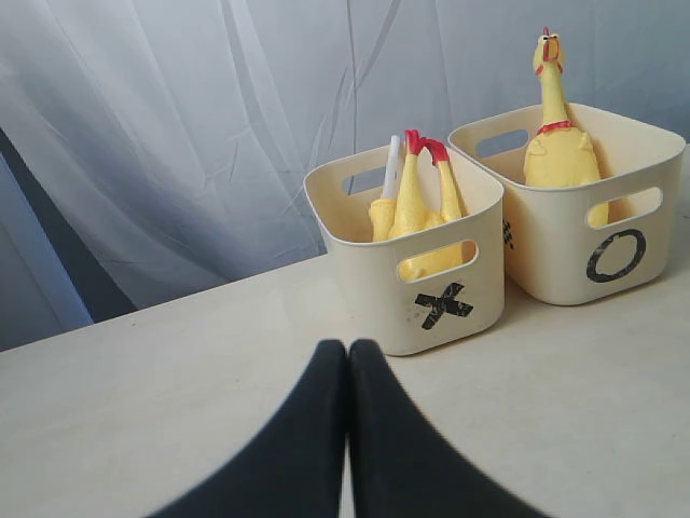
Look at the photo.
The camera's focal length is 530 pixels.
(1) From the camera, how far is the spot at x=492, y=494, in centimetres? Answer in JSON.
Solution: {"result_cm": 6.4}
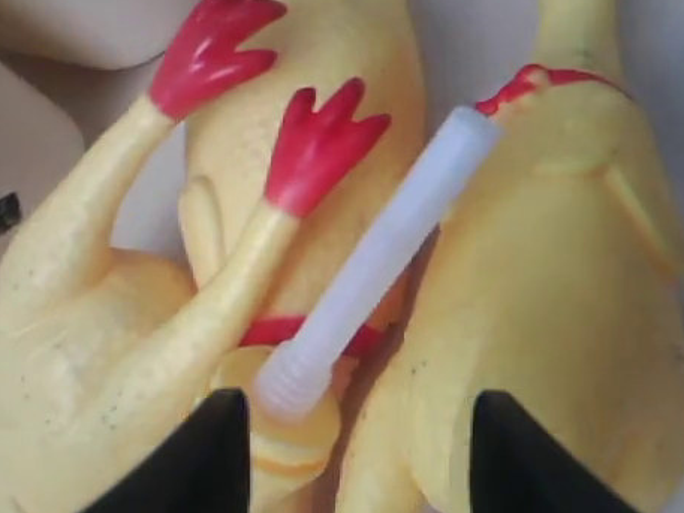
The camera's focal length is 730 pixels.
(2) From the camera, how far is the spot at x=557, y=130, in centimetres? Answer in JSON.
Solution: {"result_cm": 19.3}
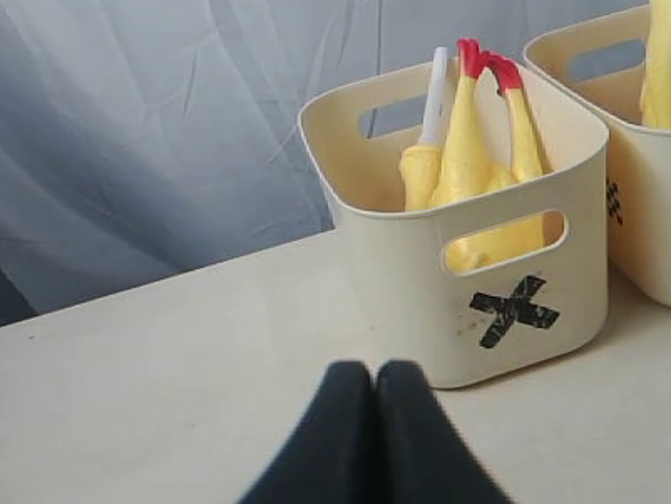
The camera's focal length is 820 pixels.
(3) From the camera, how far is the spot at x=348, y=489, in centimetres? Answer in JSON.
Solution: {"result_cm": 8.5}
